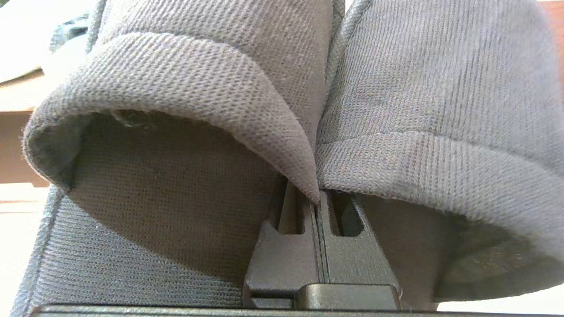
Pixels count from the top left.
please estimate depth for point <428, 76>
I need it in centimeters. 12.3 cm
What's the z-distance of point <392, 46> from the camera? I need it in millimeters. 130 mm
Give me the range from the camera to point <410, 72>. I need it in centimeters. 12.6 cm
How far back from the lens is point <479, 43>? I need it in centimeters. 12.4 cm
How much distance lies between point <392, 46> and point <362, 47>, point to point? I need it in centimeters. 1.3 cm
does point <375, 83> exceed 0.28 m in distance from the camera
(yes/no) no
